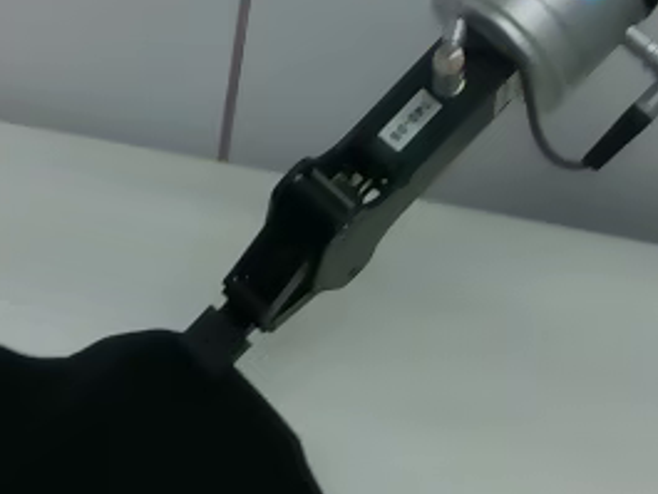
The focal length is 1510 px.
Could you estimate how far the spot at (232, 214) is from the camera? Reply in plain English.
Answer:
Roughly 71.8 cm.
How far is the spot at (234, 247) from where the picture was taken? Reply in plain English.
Answer:
Somewhere near 67.6 cm.
So how far away from us is the spot at (8, 383) in this picture? Reply in plain English.
Answer:
49.8 cm from the camera.
Out of the spot at (135, 445) and the spot at (180, 120), which one is the farther away? Reply in plain English.
Answer:
That's the spot at (180, 120).
Compute the depth of the spot at (6, 323) in camera coordinates. Reply in plain English.
Answer:
Roughly 56.5 cm from the viewpoint.
